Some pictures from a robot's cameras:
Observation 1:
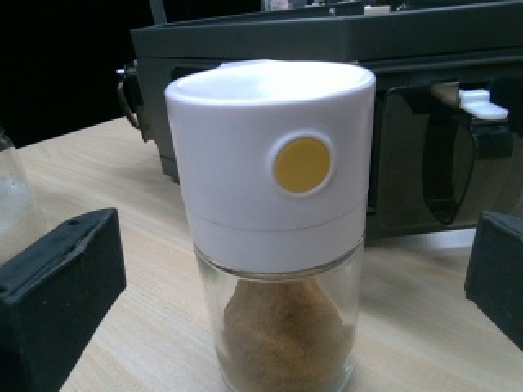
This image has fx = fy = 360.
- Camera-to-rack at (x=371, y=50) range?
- 7 inches
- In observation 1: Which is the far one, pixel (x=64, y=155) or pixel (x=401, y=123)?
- pixel (x=64, y=155)
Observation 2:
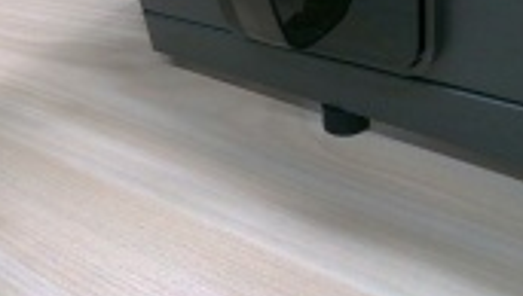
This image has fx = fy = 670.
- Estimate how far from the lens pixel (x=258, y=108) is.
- 10 inches
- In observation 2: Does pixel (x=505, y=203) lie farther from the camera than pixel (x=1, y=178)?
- no
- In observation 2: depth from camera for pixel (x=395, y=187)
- 8 inches
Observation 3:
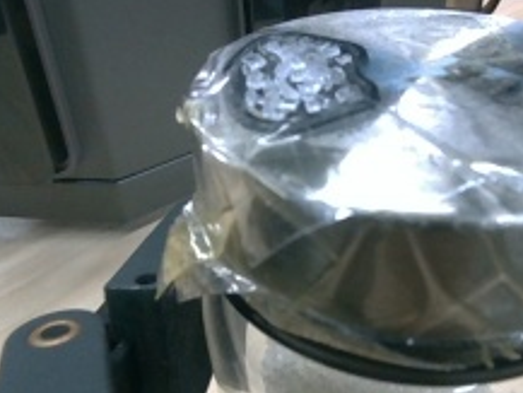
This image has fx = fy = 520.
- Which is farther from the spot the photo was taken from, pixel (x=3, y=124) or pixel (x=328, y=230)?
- pixel (x=3, y=124)
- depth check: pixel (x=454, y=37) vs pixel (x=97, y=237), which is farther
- pixel (x=97, y=237)
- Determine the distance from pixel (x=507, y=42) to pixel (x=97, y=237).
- 7 inches
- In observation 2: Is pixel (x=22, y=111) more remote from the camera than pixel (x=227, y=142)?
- yes
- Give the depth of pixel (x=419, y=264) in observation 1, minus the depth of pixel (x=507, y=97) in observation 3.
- 6 inches
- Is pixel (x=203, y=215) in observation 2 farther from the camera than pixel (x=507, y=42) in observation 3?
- yes
